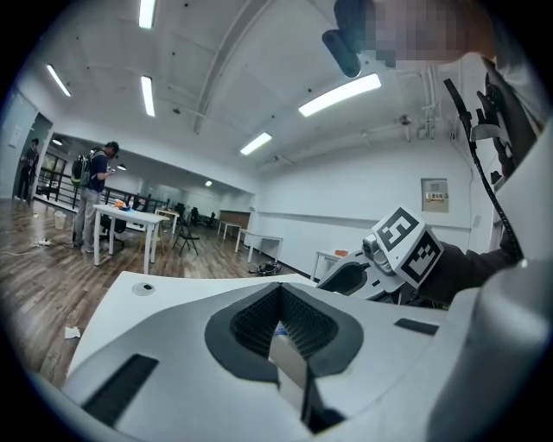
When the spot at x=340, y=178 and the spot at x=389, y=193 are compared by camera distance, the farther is the spot at x=340, y=178.
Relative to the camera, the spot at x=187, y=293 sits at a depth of one foot.
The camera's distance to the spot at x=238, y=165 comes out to fourteen feet.
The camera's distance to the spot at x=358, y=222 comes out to eight feet.
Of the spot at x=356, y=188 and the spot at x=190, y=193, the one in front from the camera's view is the spot at x=356, y=188.
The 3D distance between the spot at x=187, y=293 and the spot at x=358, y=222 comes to nine feet.
